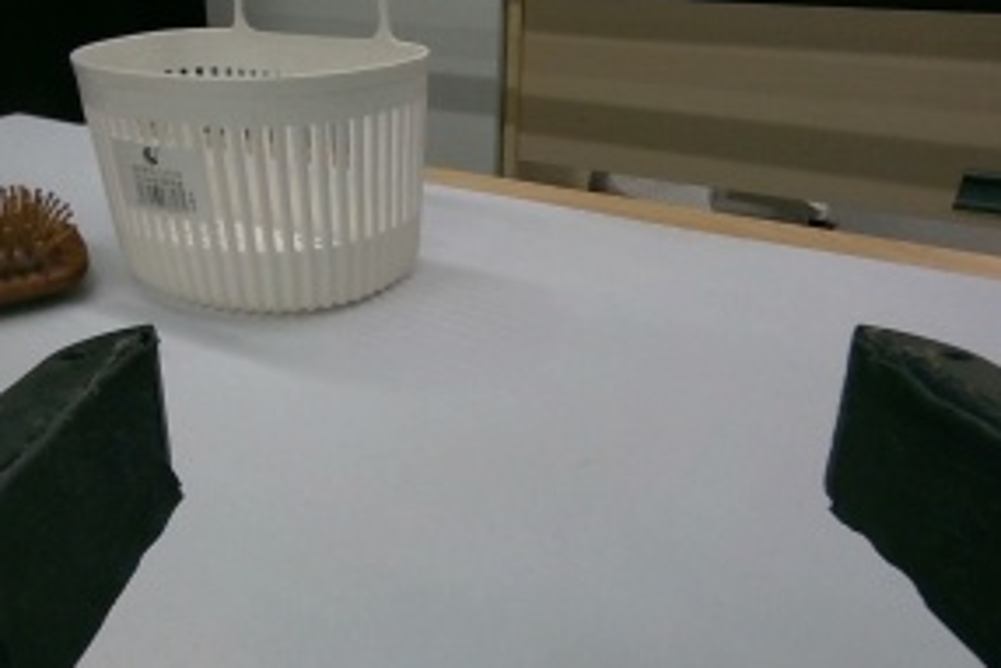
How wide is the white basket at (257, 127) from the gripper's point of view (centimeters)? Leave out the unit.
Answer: 14.0
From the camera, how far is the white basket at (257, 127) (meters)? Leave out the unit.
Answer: 0.285
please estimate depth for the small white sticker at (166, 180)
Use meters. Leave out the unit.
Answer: 0.301
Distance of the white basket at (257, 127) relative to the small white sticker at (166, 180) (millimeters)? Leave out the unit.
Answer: 46
